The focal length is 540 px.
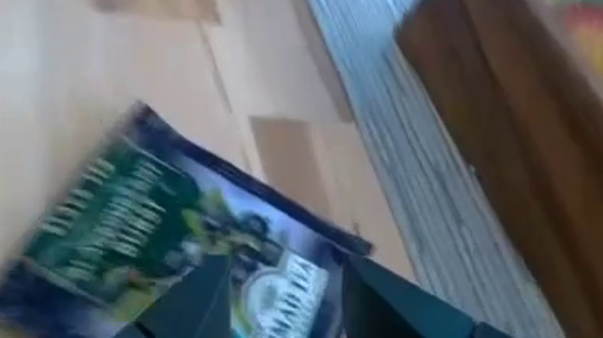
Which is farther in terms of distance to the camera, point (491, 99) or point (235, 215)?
point (491, 99)

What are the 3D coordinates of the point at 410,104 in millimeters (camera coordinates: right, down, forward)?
(40, -24, 205)

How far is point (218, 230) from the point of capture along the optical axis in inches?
5.50

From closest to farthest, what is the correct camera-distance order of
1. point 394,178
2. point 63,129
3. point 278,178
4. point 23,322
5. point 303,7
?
point 23,322, point 63,129, point 278,178, point 394,178, point 303,7

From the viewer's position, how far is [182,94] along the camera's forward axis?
15.9 centimetres

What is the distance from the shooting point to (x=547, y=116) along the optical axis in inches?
6.80

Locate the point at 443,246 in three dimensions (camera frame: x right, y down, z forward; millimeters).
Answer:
(44, 24, 173)

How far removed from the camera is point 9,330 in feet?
0.342

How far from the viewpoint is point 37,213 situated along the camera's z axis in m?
0.120

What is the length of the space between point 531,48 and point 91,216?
140 millimetres

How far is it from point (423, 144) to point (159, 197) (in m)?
0.100

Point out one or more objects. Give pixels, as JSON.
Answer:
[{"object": "dark green-and-purple tea sachet", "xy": [170, 274]}]

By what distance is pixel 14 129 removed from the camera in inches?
5.06

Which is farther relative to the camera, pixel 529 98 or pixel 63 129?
pixel 529 98

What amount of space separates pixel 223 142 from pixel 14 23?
0.069 meters

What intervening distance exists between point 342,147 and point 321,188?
0.81 inches

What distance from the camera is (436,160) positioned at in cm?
19.4

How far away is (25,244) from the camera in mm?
115
